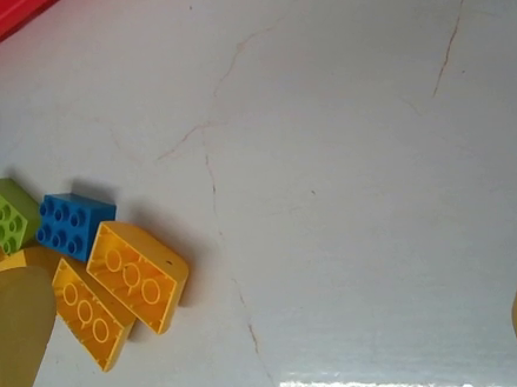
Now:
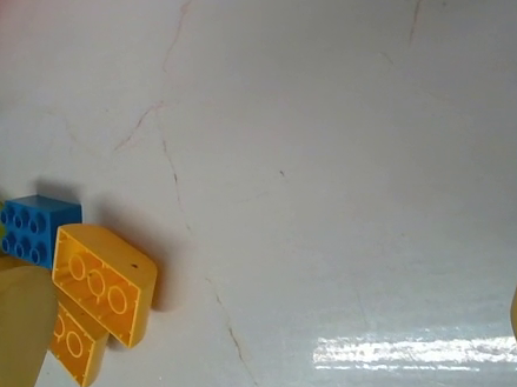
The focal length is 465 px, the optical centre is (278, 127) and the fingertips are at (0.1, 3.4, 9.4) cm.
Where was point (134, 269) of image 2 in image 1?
[169, 265]
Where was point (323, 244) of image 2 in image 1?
[343, 255]
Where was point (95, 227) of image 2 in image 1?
[131, 226]
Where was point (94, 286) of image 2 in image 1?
[129, 278]
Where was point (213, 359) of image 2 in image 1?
[231, 352]
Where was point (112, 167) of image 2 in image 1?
[152, 174]
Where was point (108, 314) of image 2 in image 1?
[140, 304]
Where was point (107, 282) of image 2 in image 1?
[143, 275]
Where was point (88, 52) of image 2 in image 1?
[142, 72]
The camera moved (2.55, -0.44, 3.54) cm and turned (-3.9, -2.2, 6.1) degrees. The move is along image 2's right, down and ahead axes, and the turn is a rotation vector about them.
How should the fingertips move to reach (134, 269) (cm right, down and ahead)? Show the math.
Same point in image 1: (169, 265)
Lens distortion: small
Corrected for the turn = (169, 265) rotated by (3.9, 2.2, -6.1) degrees = (203, 240)
Shift in x = 203 - 134 = 69 px
Pixels from centre = 203 - 278 = -75 px
Depth = (focal length * move right - pixels from centre * move ahead) / shift = (465 * 2.55 - (-75) * 3.54) / 69 = (1185.75 - (-265.5)) / 69 = 1451.25 / 69 = 21.0 cm
Right of the camera = (x - centre x) * depth / focal length = (134 - 278) * 21.0 / 465 = -6.5 cm
Down from the camera = (y - centre y) * depth / focal length = (269 - 127) * 21.0 / 465 = 6.4 cm
Offset = (right, down, depth) - fingertips = (-6.5, 6.4, 21.0) - (0.1, 3.4, 9.4) = (-6.6, 3.0, 11.6) cm
Between the fingers? no
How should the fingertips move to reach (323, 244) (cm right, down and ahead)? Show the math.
Same point in image 1: (343, 255)
Lens distortion: small
Corrected for the turn = (343, 255) rotated by (3.9, 2.2, -6.1) degrees = (372, 214)
Shift in x = 372 - 323 = 49 px
Pixels from centre = 372 - 278 = 94 px
Depth = (focal length * move right - pixels from centre * move ahead) / shift = (465 * 2.55 - 94 * 3.54) / 49 = (1185.75 - 332.76) / 49 = 852.99 / 49 = 17.4 cm
Right of the camera = (x - centre x) * depth / focal length = (323 - 278) * 17.4 / 465 = 1.7 cm
Down from the camera = (y - centre y) * depth / focal length = (244 - 127) * 17.4 / 465 = 4.4 cm
Offset = (right, down, depth) - fingertips = (1.7, 4.4, 17.4) - (0.1, 3.4, 9.4) = (1.6, 1.0, 8.0) cm
Between the fingers? no
